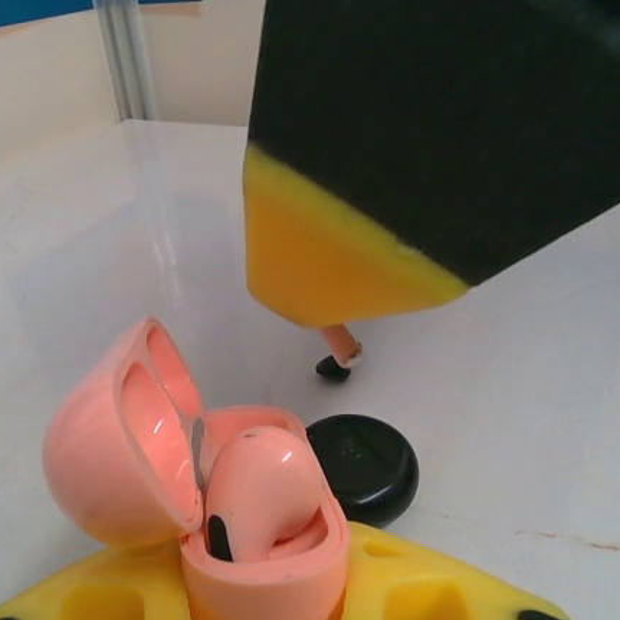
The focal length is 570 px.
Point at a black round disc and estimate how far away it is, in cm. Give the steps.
Location: (368, 461)
Opposite edges: (348, 414), (393, 518)
Size in the image = sqrt((393 - 348)^2 + (518 - 414)^2) = 113 px
Real size: about 4.4 cm
Distance = focal length * real size / size in the image = 570 * 4.4 / 113 = 22.2 cm
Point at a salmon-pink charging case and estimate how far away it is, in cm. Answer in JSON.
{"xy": [133, 439], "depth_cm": 6.0}
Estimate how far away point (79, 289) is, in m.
0.37
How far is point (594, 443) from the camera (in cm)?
22.7
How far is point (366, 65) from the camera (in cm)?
6.4
